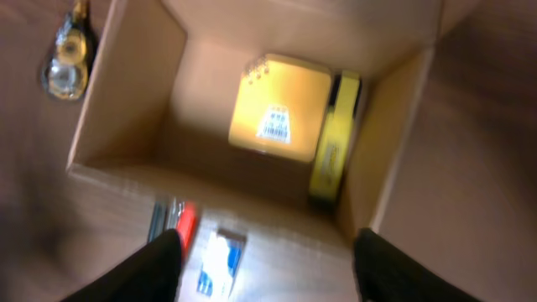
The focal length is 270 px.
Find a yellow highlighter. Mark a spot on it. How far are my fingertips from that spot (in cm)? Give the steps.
Where the fingertips would meet: pixel (265, 249), depth: about 9.5 cm
Yellow highlighter: pixel (332, 149), depth: about 24.1 cm
Ahead = object depth - fingertip depth = 24.1 - 9.5 = 14.6 cm
Right of the fingertips: about 5.9 cm
Down from the fingertips: about -3.5 cm
Distance = sqrt(ahead^2 + right^2 + down^2) = sqrt(14.6^2 + 5.9^2 + (-3.5)^2) = 16.1 cm
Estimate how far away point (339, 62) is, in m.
0.219
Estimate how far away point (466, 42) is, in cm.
24.7
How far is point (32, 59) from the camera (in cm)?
27.5
